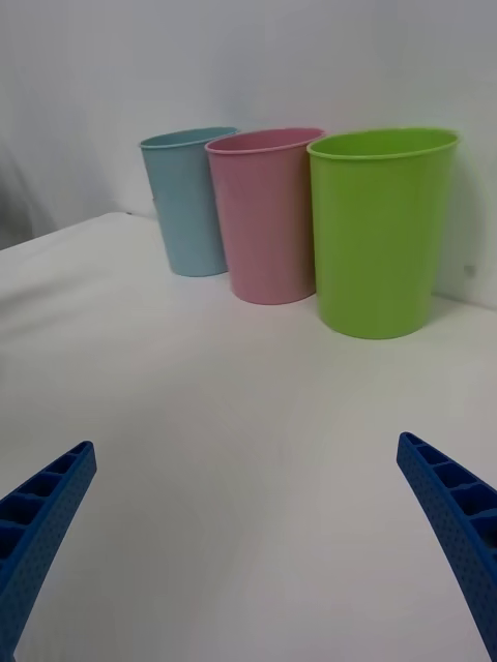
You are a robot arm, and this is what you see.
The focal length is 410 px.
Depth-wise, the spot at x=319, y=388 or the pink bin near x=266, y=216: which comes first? The spot at x=319, y=388 is closer.
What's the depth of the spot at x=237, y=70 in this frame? I'd say 65.4 centimeters.
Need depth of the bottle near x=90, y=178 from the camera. No bottle in view, so I can't say.
